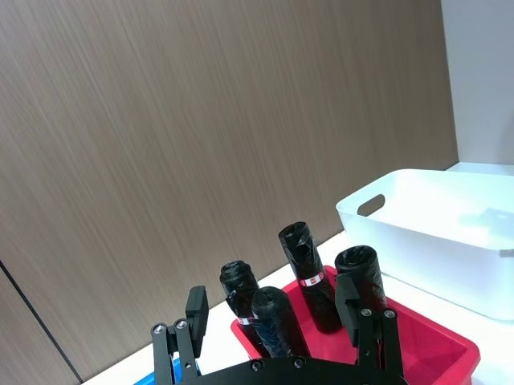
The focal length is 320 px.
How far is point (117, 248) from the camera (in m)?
0.505
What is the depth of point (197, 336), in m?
0.154
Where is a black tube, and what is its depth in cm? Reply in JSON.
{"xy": [277, 326], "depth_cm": 29.8}
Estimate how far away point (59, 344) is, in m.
0.482
